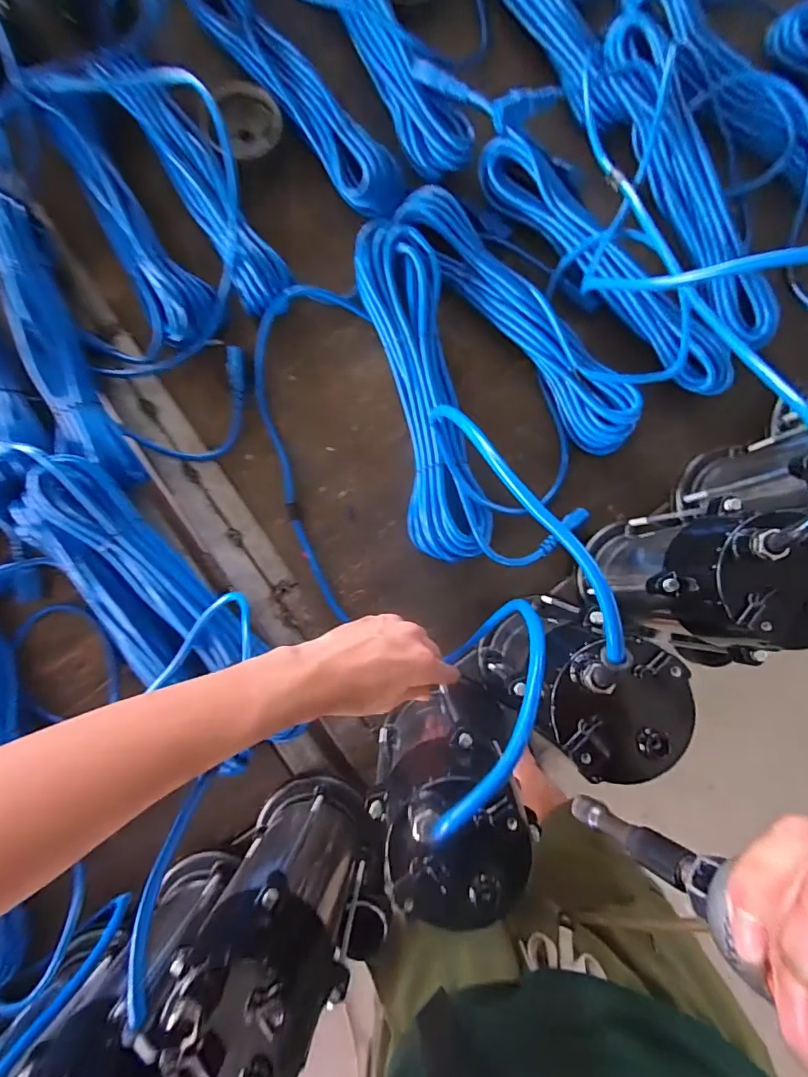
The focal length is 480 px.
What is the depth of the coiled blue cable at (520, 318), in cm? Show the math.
Edges: (402, 204), (627, 440)
Physical size ≈ 34.7 cm
Size in pixels = √((627 - 402)² + (440 - 204)²) = 326 px
Depth = focal length × physical size / size in pixels = 480 × 34.7 / 326 = 51.1 cm
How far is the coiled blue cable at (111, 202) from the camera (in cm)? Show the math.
Edges: (71, 99), (193, 344)
Physical size ≈ 30.3 cm
Size in pixels = √((193 - 71)² + (344 - 99)²) = 274 px
Depth = focal length × physical size / size in pixels = 480 × 30.3 / 274 = 53.1 cm
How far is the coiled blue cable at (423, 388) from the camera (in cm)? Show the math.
Edges: (386, 220), (458, 561)
Physical size ≈ 36.9 cm
Size in pixels = √((458 - 386)² + (561 - 220)²) = 349 px
Depth = focal length × physical size / size in pixels = 480 × 36.9 / 349 = 50.8 cm
